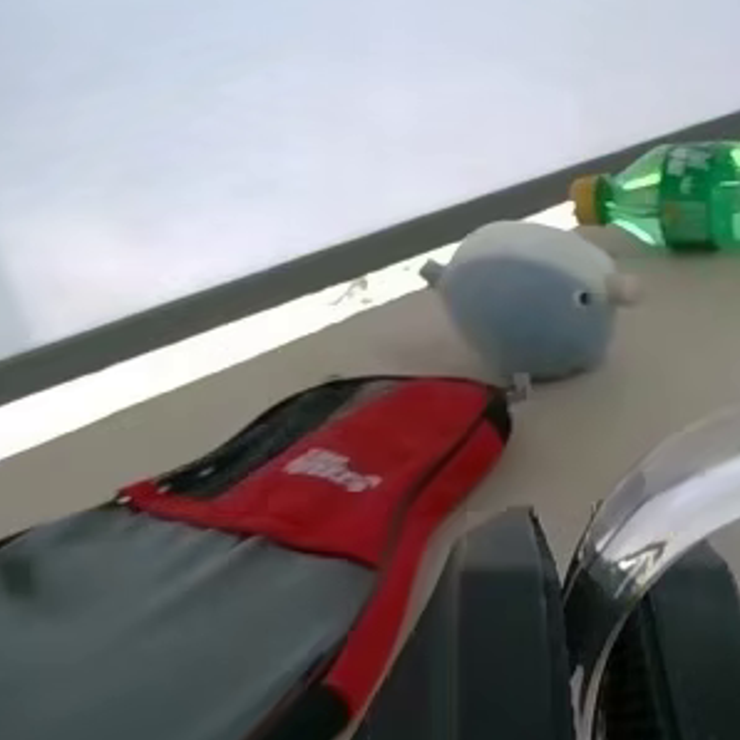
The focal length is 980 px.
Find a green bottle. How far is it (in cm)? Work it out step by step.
Location: (706, 192)
Edge pixels: (705, 142), (710, 246)
Size in pixels = sqrt((710 - 705)^2 + (246 - 142)^2) = 104 px
Physical size ≈ 6.0 cm
Depth = focal length * physical size / size in pixels = 980 * 6.0 / 104 = 56.5 cm
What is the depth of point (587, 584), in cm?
7.9
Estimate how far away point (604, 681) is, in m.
0.078
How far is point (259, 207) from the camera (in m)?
0.700
